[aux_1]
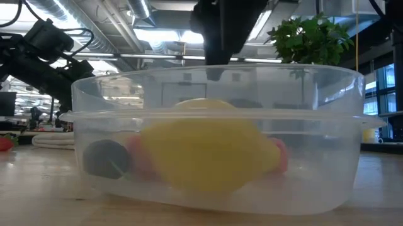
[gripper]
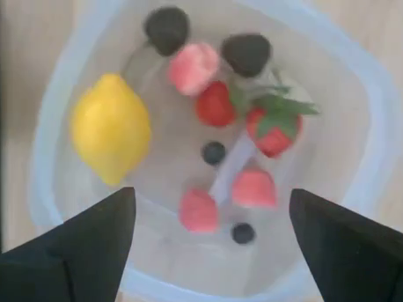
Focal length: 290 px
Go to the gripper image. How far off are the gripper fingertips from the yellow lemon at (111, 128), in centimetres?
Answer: ~7.2 centimeters.
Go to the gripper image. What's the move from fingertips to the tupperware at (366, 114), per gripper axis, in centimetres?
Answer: 10.3 centimeters to the right, 1.7 centimeters up and 8.3 centimeters forward.
